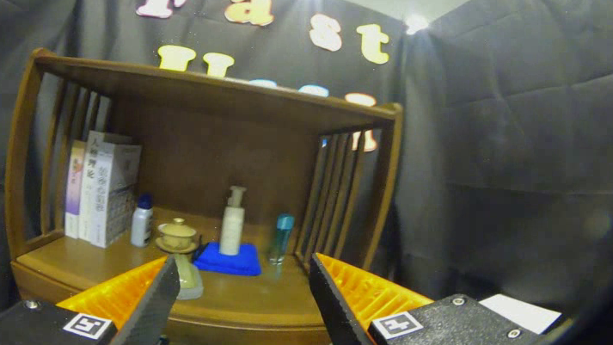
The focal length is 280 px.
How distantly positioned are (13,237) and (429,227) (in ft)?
4.351

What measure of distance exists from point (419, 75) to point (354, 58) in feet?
1.239

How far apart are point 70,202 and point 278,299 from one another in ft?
1.497

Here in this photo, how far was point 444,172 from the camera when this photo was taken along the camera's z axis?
3.710 ft

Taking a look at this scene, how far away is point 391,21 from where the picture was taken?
51.06 inches

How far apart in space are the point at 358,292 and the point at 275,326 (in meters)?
0.334

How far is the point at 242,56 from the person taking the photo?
100.4 centimetres

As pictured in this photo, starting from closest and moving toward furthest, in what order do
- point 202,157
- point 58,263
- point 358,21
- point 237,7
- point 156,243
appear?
point 58,263
point 156,243
point 202,157
point 237,7
point 358,21

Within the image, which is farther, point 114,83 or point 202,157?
point 202,157

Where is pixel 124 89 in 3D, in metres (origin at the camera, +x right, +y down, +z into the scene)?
(-0.323, -0.168, 0.407)

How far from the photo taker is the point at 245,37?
1.001 m

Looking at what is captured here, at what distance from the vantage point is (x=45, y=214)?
1.099 feet

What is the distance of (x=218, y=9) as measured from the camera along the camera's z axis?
94.7cm

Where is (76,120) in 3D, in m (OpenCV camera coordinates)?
(-0.436, -0.105, 0.401)

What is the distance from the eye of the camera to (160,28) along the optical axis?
2.856 ft

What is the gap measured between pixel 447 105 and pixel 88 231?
1402 millimetres

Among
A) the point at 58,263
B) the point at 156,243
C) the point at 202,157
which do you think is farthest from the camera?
the point at 202,157

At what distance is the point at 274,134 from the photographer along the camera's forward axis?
2.254 feet

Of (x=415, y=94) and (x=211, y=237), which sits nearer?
(x=211, y=237)

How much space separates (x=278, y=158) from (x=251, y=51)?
0.622m

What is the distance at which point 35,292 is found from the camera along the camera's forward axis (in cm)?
24.9

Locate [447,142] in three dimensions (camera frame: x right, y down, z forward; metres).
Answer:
(0.637, -0.128, 1.142)

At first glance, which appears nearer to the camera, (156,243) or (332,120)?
(332,120)
